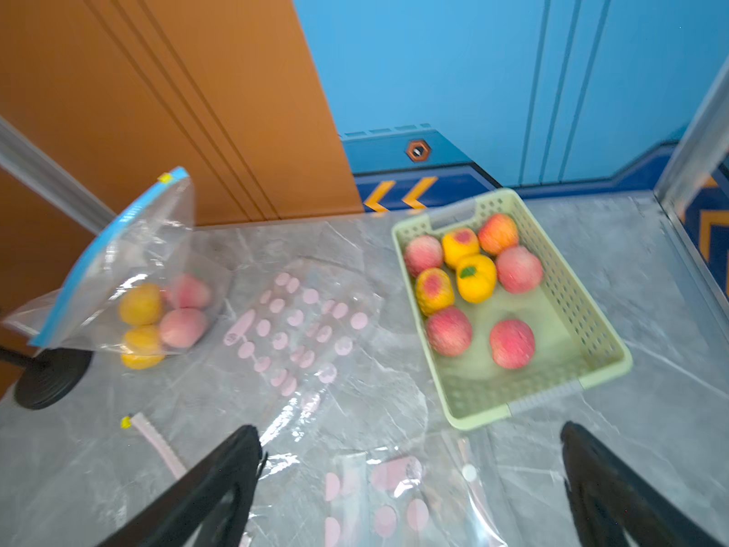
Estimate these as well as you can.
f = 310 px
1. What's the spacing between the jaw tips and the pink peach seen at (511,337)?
About 31.9 cm.
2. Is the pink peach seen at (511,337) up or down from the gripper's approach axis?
Down.
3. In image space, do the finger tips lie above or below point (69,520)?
Above.
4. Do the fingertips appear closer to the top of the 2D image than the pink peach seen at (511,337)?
No.
